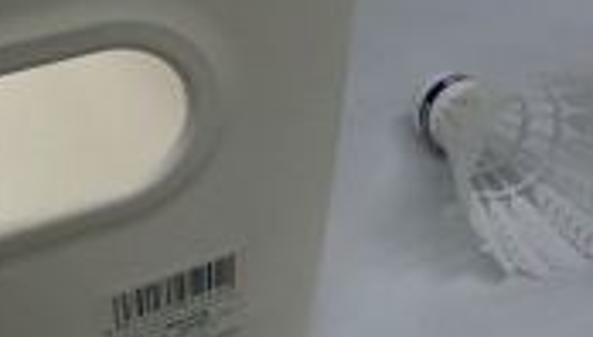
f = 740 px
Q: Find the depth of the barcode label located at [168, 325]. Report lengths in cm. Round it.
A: Looks like 15 centimeters.
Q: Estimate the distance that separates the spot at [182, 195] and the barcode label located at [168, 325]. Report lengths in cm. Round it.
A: 3 centimeters or so.
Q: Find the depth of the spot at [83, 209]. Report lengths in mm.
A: 120 millimeters from the camera.
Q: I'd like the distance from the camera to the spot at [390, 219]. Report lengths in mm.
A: About 242 millimeters.
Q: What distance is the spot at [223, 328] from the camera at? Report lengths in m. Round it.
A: I'd estimate 0.16 meters.
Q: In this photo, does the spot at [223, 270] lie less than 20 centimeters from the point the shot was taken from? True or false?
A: True
